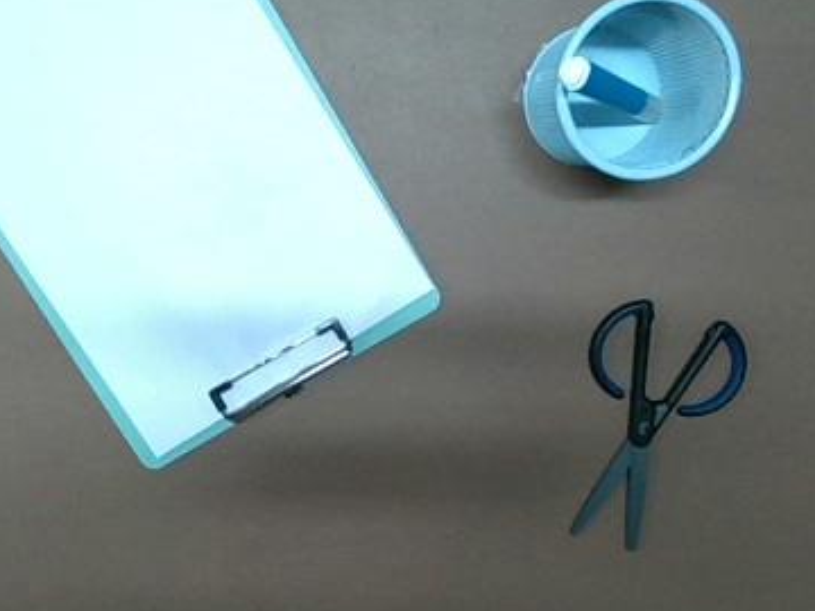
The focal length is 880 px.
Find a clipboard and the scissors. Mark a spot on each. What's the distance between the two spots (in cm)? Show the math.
Clipboard: pixel (148, 145), depth ≈ 53.4 cm
Scissors: pixel (641, 424), depth ≈ 55.2 cm
Gap in the image plane ≈ 35.2 cm
Depth gap = 55.2 − 53.4 = 1.8 cm
Distance = √(gap in the image plane² + depth gap²) = √(35.2² + 1.8²) = 35.2 cm
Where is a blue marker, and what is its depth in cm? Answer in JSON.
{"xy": [607, 82], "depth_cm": 43.8}
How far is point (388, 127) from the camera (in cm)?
52.7
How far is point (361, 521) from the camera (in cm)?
57.8
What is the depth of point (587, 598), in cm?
58.2
